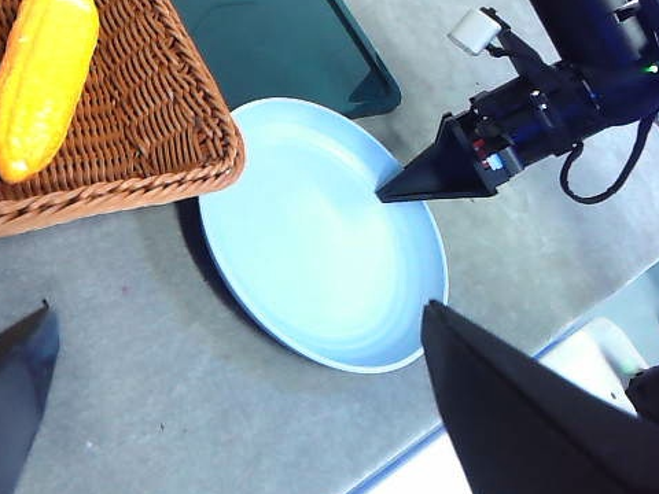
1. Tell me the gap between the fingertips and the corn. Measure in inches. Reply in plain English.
9.5 inches in a straight line.
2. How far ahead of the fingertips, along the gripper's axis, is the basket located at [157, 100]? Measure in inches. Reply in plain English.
Estimated 10.8 inches.
